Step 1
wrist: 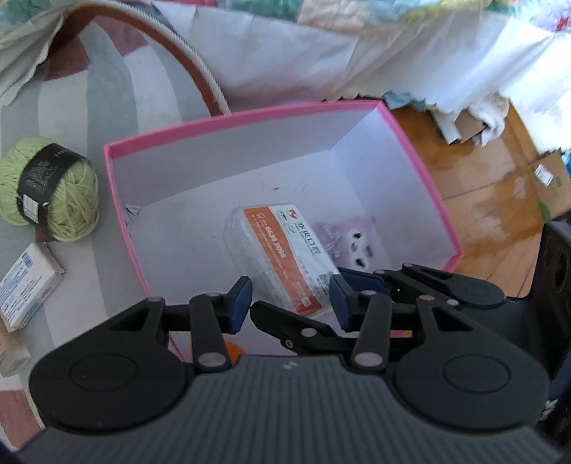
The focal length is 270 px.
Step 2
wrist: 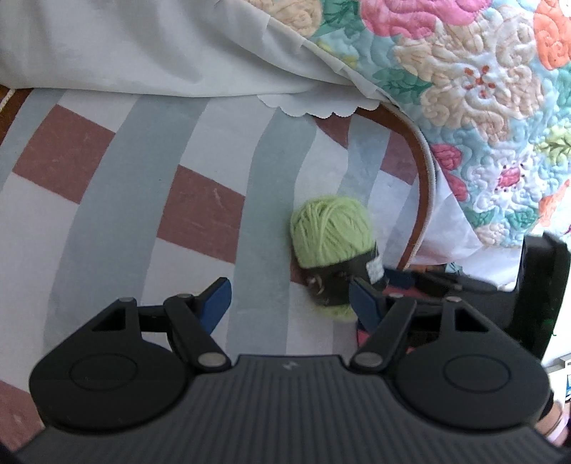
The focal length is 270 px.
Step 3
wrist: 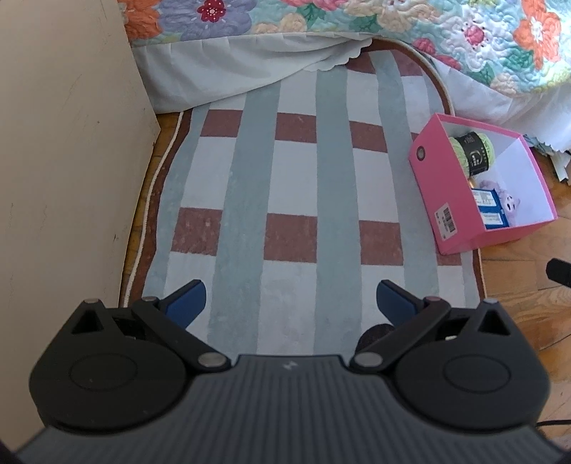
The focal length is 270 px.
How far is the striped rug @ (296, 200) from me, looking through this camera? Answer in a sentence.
It's about 39.2 cm away.

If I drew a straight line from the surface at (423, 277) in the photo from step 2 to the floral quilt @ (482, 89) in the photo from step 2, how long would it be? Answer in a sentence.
It comes to 20.5 cm.

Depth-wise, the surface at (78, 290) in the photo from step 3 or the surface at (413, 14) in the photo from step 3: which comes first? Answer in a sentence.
The surface at (78, 290) in the photo from step 3 is closer.

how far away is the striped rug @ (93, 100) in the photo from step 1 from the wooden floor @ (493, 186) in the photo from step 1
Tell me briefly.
About 97.4 cm apart.

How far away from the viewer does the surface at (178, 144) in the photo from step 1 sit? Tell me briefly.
16.9 cm, roughly.

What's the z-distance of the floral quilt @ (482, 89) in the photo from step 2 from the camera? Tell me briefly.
Roughly 19.3 cm.

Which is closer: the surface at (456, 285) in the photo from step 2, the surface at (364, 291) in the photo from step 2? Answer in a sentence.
The surface at (364, 291) in the photo from step 2 is closer to the camera.

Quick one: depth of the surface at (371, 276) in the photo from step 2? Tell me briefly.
23.5 cm or so.

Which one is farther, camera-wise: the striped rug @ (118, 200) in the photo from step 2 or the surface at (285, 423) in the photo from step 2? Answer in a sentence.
The striped rug @ (118, 200) in the photo from step 2 is deeper.

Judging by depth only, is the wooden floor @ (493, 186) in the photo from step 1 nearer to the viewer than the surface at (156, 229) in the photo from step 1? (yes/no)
No

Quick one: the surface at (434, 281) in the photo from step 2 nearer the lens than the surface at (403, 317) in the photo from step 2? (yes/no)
No

